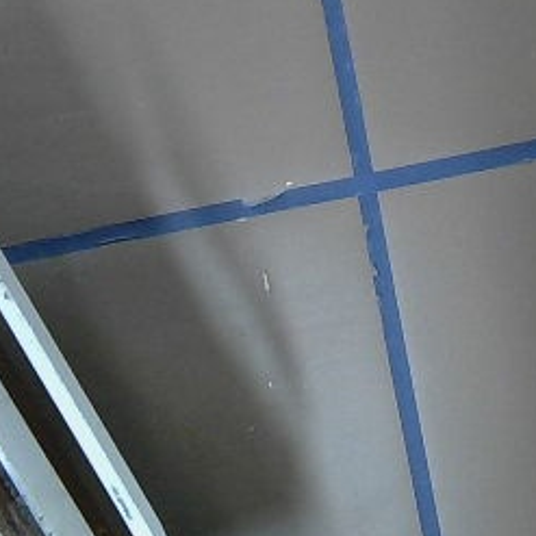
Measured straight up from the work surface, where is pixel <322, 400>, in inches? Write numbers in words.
Zero inches
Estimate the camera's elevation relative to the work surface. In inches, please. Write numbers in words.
Twenty inches
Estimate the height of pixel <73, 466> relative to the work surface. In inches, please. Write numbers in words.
Five inches
